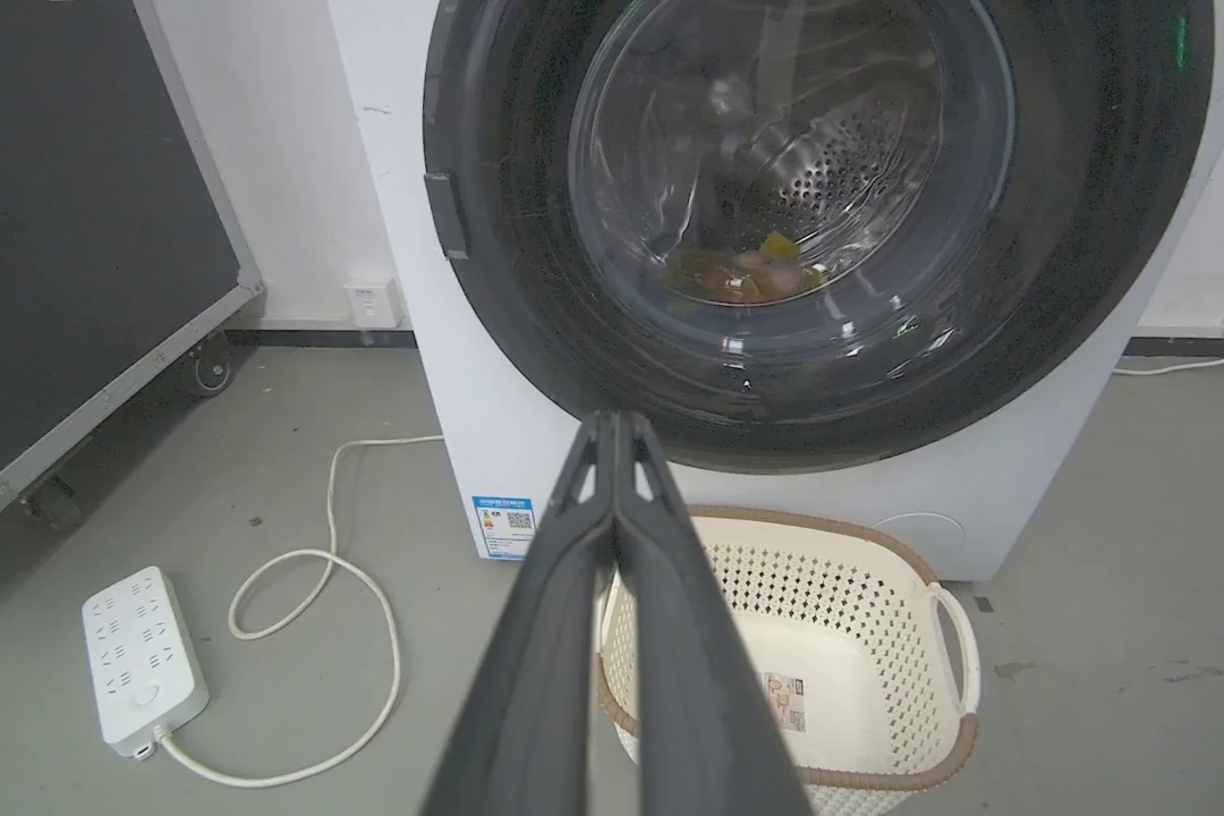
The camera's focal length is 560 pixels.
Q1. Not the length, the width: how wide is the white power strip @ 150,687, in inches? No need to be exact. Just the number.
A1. 4

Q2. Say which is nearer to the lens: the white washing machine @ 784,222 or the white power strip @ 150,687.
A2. white washing machine

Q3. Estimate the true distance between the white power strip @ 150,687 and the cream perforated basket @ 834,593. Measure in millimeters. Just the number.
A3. 751

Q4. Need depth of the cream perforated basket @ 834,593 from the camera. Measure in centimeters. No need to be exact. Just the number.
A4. 59

